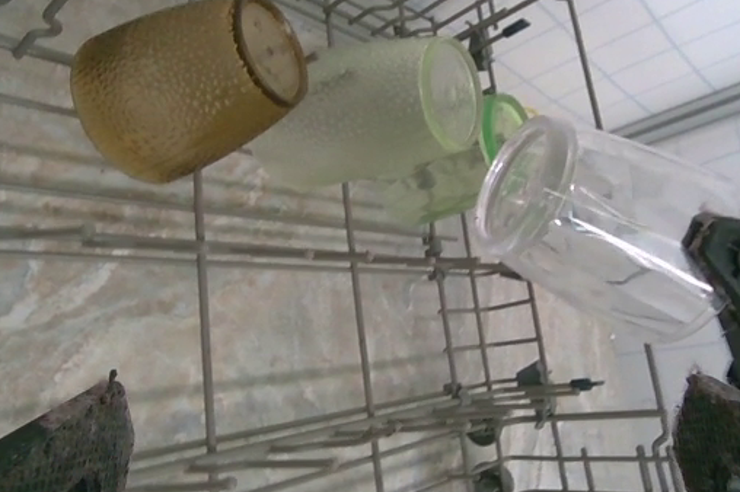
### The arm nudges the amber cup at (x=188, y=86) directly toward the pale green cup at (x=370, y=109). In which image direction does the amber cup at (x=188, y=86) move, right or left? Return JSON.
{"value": "right"}

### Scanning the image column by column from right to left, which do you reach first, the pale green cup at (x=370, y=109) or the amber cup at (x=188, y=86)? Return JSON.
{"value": "the pale green cup"}

